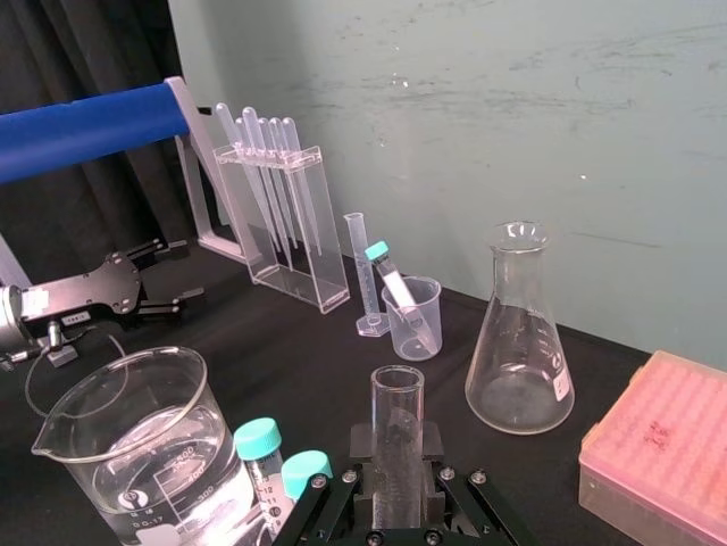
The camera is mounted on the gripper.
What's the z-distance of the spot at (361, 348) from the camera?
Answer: Estimated at 0.470 m.
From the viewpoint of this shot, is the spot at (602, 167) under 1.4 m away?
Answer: Yes
